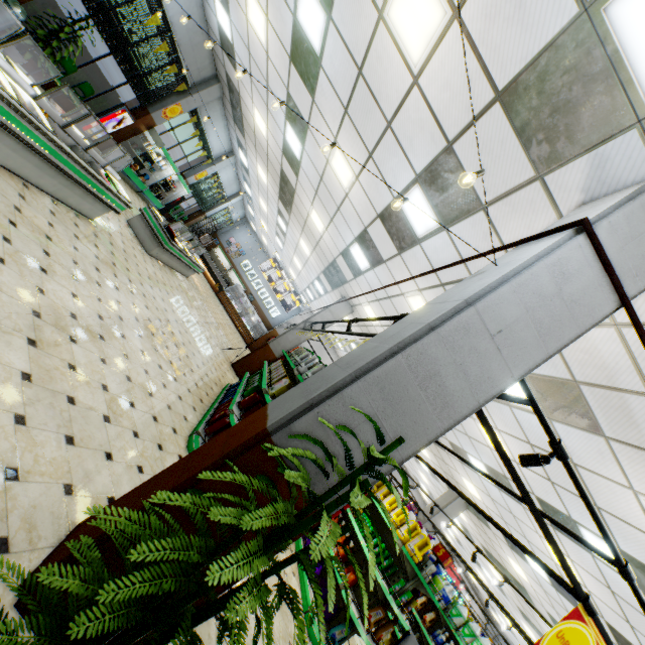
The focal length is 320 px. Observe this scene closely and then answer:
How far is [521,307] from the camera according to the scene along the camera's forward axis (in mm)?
2225

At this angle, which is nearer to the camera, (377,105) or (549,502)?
(377,105)

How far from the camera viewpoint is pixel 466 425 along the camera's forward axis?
28.3 feet

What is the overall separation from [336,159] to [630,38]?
5391mm

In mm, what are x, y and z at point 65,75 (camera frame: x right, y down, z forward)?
(-6918, -6647, 8664)

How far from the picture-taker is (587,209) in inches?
109

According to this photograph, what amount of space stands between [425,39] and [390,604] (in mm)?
7941

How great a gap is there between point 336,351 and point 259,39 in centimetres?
1755

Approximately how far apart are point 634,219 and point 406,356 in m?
2.05

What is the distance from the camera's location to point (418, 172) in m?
4.88

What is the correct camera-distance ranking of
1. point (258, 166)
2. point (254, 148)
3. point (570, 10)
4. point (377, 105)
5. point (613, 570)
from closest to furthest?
point (570, 10) → point (377, 105) → point (613, 570) → point (254, 148) → point (258, 166)

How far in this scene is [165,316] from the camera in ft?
24.5

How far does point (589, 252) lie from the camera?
7.61 feet

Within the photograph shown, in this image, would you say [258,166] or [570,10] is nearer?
[570,10]

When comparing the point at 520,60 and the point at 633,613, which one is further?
the point at 633,613

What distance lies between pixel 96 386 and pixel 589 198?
17.2 ft

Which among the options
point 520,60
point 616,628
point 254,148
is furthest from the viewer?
point 254,148

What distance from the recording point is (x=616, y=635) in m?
7.41

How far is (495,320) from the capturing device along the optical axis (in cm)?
219

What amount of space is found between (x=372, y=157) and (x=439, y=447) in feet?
34.7

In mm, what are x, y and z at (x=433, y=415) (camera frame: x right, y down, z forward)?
(728, 609, 2107)

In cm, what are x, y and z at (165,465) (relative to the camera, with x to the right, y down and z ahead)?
(-188, 171, 386)

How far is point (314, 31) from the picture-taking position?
5270mm
